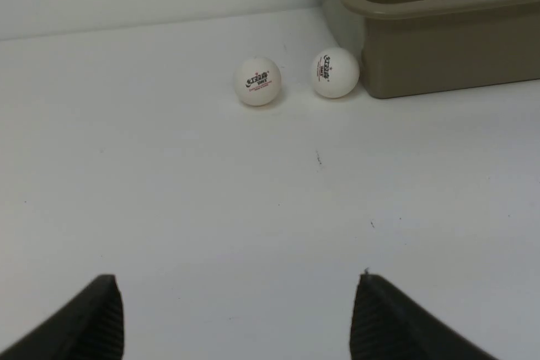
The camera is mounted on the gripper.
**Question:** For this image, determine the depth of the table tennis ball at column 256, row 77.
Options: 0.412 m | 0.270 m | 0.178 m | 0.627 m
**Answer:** 0.412 m

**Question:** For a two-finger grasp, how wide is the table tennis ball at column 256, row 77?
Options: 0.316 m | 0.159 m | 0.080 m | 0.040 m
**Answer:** 0.040 m

